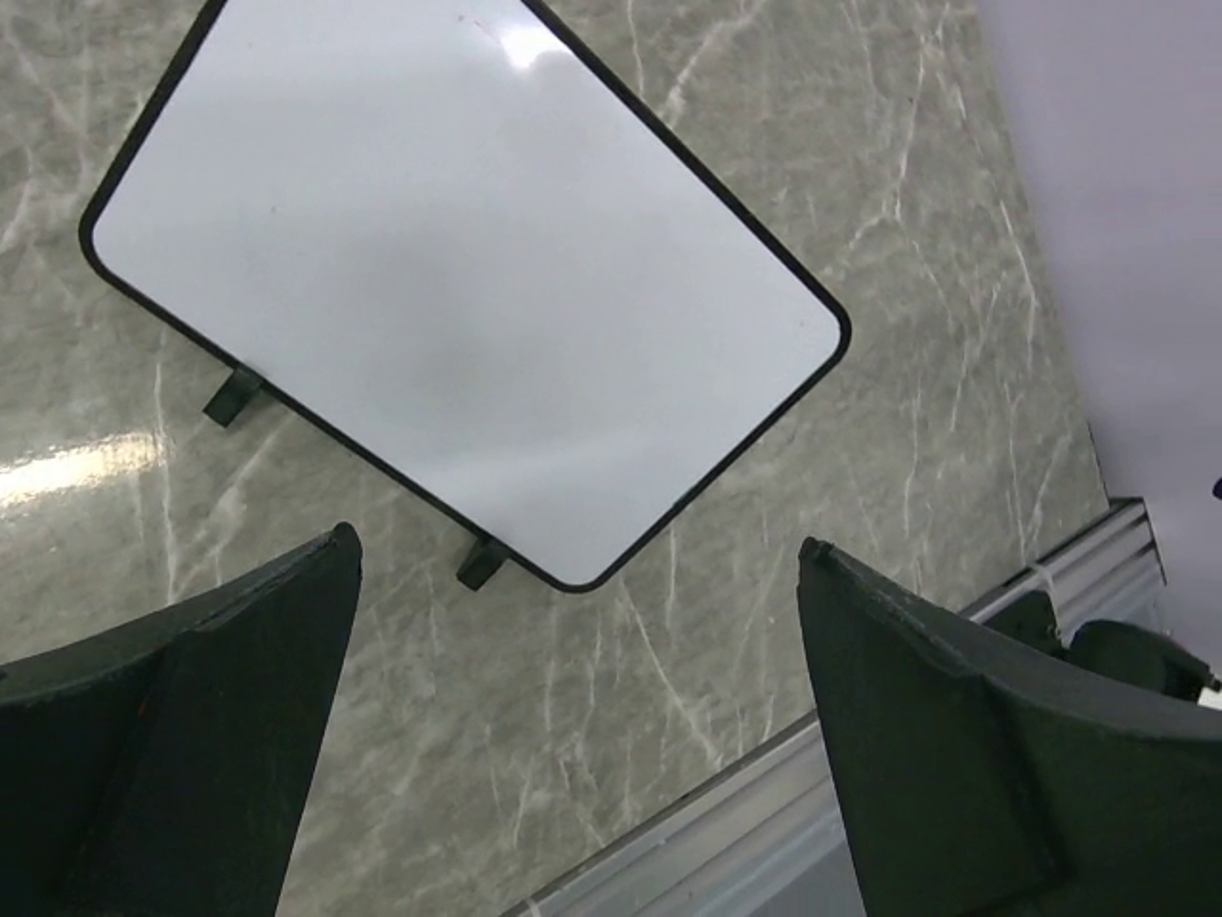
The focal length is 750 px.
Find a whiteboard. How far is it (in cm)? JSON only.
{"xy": [409, 209], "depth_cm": 32.1}
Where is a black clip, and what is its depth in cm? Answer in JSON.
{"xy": [243, 383], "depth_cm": 34.1}
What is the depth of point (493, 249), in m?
0.331
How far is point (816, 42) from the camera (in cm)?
57.2
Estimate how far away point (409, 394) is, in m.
0.360
